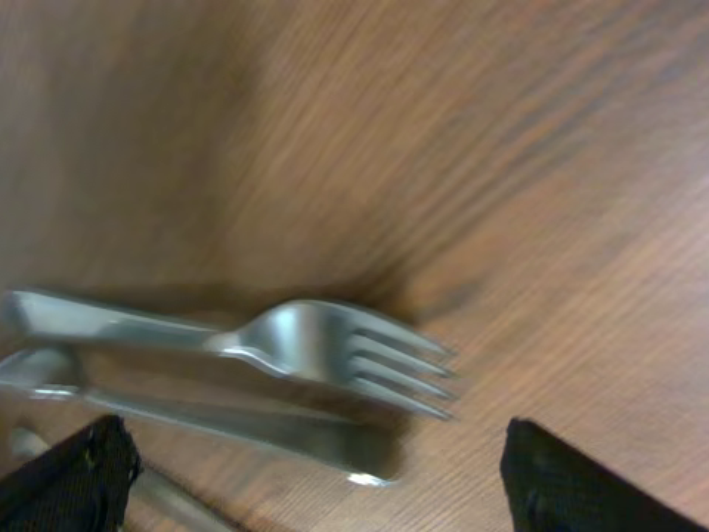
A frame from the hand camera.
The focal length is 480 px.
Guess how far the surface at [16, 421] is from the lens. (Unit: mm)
206 mm.
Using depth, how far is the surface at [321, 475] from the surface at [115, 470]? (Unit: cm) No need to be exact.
9 cm.
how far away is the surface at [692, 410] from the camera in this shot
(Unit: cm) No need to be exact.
12 cm.
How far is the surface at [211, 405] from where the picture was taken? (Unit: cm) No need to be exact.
17 cm.
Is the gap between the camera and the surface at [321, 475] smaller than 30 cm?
Yes.
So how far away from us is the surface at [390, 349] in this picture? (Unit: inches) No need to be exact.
6 in.
